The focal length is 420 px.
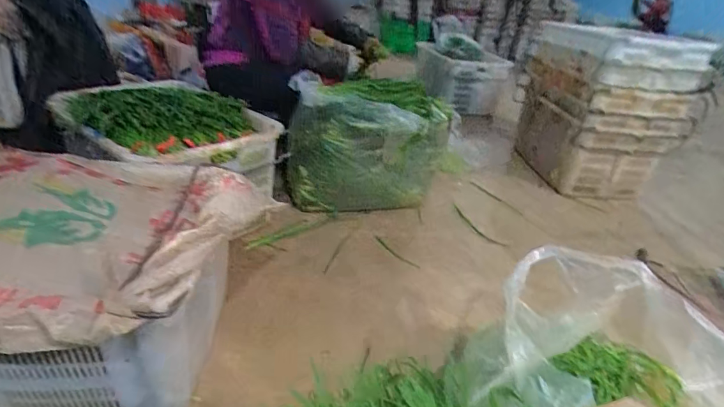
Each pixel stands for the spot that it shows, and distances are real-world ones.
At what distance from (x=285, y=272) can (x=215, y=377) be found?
0.402m

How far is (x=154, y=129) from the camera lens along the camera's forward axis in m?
1.086

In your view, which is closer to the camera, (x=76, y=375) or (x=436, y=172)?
(x=76, y=375)

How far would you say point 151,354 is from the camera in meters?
0.711

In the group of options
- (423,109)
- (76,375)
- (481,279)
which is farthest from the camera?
(423,109)

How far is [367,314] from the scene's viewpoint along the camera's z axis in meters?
1.201

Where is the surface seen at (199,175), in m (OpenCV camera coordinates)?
(-0.366, -0.064, 0.952)

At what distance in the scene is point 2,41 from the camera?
42.21 inches

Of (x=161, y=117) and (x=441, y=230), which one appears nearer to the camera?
(x=161, y=117)

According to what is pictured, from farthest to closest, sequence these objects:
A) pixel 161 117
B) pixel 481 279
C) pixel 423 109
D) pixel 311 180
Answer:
pixel 423 109, pixel 311 180, pixel 481 279, pixel 161 117

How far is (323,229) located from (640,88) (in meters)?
1.408

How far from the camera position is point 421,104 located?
1.632 metres

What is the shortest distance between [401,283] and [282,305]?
1.170ft

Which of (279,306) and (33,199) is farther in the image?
(279,306)

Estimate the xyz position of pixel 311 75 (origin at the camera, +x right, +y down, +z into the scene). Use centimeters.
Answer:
(-17.1, -43.1, 142.2)

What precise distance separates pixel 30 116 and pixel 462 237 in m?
1.404

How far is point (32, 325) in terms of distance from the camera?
0.576 metres

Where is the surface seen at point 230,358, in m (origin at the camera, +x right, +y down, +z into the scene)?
(-0.300, 0.355, 0.965)

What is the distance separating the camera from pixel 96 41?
4.585 feet

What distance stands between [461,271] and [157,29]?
1889mm

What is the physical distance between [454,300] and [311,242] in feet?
1.604

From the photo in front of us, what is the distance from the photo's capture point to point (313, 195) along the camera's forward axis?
1536 millimetres

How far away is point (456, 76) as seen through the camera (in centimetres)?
266.9
